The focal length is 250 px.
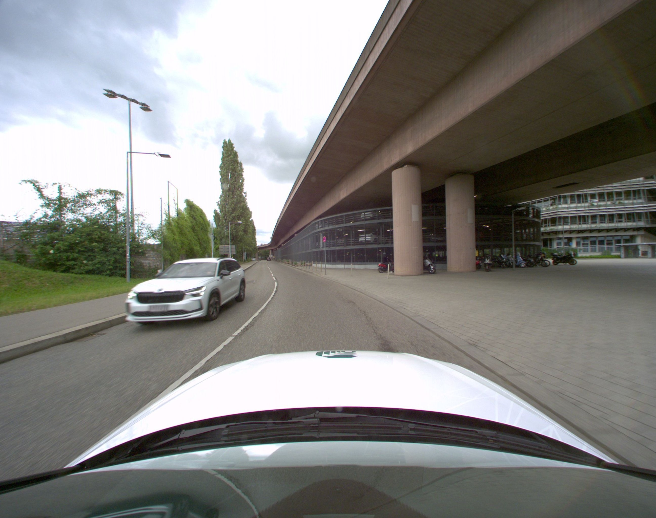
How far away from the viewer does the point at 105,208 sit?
16339mm

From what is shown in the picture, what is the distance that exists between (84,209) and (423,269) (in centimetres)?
2301

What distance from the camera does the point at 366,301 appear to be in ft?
26.0

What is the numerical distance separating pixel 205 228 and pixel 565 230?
63.8 metres

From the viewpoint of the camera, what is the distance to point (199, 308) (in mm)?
6287

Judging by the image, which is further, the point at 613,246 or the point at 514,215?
the point at 613,246

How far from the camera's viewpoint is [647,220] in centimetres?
5138

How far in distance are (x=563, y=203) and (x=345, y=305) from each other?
64.2 m

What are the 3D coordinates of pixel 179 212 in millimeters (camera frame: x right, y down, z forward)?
(-14519, -4179, 23196)

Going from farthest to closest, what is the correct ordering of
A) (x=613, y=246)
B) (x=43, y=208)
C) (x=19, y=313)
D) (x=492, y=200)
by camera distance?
(x=613, y=246) → (x=492, y=200) → (x=43, y=208) → (x=19, y=313)

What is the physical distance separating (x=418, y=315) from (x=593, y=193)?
67050mm

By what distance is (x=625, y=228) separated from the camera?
46780mm

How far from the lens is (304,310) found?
6.82 m

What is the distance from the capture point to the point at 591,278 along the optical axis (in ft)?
35.6

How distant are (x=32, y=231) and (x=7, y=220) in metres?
1.04

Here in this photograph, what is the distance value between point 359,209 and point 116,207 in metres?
24.8

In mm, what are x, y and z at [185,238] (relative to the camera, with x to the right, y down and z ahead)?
(-14156, -1783, 23625)

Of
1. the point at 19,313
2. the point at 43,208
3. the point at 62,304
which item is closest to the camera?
the point at 19,313

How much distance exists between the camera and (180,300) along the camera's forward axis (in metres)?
6.22

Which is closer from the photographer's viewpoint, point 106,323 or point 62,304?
point 106,323

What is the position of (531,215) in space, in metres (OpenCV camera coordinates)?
(21.14, -4.37, 26.12)

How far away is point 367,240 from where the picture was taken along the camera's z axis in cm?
2754

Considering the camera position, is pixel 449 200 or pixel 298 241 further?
pixel 298 241
